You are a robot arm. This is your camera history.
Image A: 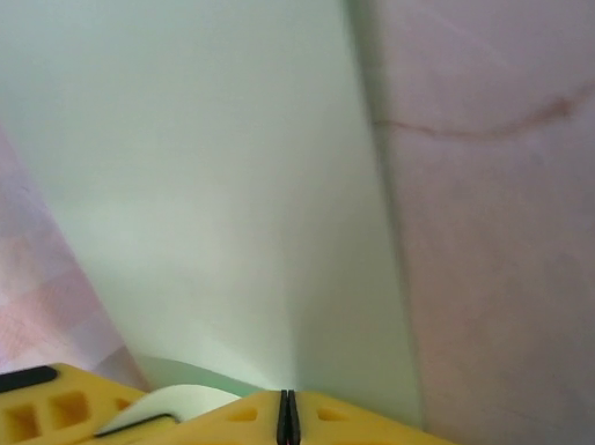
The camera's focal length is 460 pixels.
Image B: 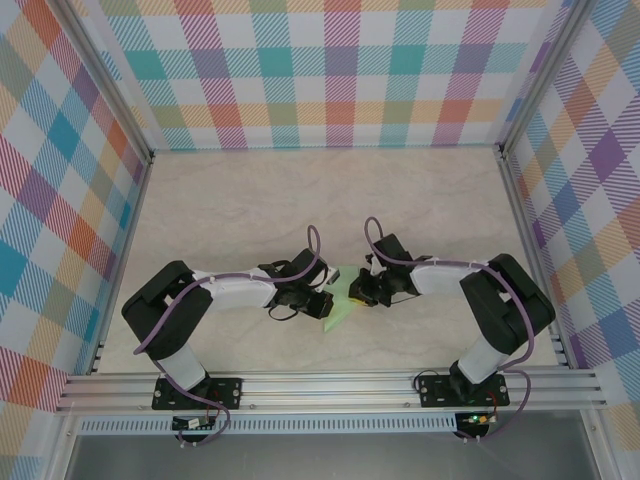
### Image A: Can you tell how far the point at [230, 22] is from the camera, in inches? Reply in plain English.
Its depth is about 2.7 inches.

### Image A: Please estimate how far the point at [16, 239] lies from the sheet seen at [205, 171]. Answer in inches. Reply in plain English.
5.0 inches or so.

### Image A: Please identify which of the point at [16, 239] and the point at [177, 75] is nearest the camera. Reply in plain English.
The point at [177, 75] is closer.

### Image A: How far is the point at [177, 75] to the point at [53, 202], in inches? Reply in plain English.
They're about 3.1 inches apart.

